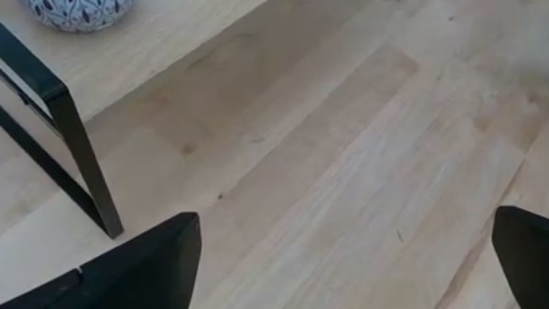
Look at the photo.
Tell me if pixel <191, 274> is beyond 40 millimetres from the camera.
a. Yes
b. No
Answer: a
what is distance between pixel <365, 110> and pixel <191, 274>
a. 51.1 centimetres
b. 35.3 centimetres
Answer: b
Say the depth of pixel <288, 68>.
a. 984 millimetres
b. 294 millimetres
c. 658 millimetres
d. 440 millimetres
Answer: d
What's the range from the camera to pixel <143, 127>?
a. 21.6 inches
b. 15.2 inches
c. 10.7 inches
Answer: b
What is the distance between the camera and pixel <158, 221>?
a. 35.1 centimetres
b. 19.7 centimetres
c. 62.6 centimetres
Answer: a
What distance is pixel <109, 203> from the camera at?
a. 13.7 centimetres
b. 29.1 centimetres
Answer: b
